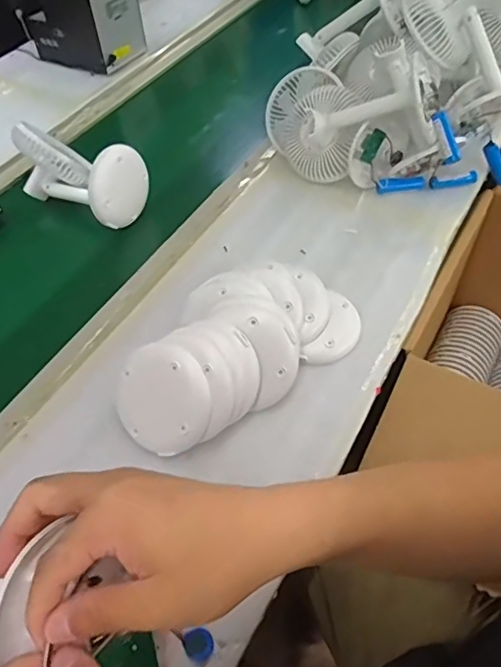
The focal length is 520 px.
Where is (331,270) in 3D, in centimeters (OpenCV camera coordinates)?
(10.5, -8.1, 67.1)

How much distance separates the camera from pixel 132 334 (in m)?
0.58

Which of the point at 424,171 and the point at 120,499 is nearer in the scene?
the point at 120,499

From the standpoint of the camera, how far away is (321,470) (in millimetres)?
540

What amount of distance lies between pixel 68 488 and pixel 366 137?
0.62 m

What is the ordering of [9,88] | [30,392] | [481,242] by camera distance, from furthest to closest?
1. [9,88]
2. [481,242]
3. [30,392]

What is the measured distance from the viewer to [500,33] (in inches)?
31.46

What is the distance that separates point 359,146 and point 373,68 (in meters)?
0.12

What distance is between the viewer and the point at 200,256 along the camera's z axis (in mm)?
692

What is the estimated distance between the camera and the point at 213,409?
49.7 centimetres

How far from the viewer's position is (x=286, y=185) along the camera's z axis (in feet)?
2.62

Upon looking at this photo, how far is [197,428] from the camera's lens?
0.50 m

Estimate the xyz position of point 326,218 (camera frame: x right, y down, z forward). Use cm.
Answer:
(10.9, -16.6, 74.9)

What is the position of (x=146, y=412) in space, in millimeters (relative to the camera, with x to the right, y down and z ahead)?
(-102, 78, 514)

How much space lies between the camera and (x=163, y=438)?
512 millimetres

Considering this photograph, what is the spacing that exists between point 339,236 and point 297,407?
279mm

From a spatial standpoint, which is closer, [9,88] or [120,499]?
[120,499]

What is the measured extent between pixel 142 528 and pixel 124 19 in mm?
1040

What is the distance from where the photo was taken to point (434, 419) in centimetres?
59.3

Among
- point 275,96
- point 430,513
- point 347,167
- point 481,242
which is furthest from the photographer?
point 481,242

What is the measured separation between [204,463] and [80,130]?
0.67 metres

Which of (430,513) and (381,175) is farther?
(381,175)

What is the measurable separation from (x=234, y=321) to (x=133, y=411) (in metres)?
0.14
